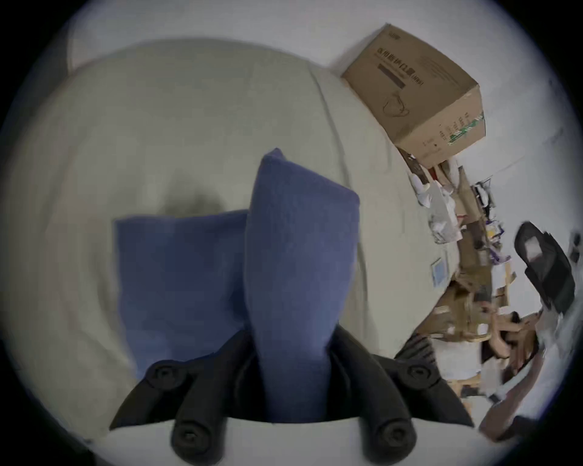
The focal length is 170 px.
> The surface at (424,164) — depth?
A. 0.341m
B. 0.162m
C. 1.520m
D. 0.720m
D
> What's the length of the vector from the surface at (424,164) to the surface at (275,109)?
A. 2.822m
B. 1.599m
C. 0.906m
C
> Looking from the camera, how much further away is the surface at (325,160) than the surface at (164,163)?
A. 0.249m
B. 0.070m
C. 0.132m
C
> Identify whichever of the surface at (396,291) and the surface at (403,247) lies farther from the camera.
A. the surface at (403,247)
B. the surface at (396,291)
A
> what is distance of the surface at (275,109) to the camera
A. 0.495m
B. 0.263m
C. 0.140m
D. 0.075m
B
